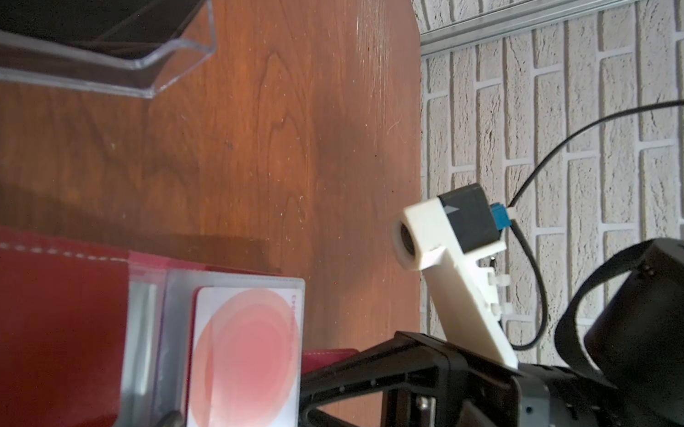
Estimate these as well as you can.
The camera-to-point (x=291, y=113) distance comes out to 191 mm.
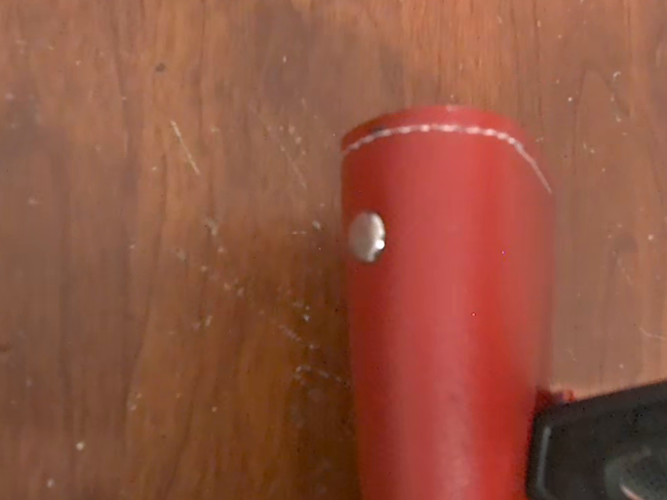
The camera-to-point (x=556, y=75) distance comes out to 183 mm.
